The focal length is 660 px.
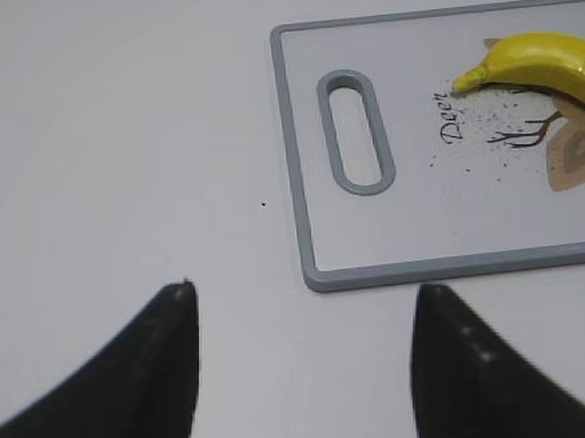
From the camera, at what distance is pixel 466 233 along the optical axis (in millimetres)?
372

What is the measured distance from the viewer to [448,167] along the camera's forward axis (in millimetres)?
397

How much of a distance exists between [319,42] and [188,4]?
0.362 feet

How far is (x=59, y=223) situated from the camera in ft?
1.270

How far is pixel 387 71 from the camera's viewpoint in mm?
442

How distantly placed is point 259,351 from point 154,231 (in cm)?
9.6

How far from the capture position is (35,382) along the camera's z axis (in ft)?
0.281

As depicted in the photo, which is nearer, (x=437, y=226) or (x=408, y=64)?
(x=437, y=226)

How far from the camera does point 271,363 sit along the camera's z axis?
1.116ft

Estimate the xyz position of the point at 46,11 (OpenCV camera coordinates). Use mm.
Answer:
(-188, -158, 490)

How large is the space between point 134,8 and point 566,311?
14.32 inches

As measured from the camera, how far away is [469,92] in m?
0.429

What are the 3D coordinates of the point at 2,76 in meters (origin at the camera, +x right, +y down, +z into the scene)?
(-0.202, -0.099, 0.452)

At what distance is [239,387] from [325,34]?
0.257m

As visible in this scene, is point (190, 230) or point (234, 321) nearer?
point (234, 321)

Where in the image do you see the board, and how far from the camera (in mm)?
[293, 126], 417 mm

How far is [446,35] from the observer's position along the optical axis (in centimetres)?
46.1

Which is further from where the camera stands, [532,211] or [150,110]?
[150,110]
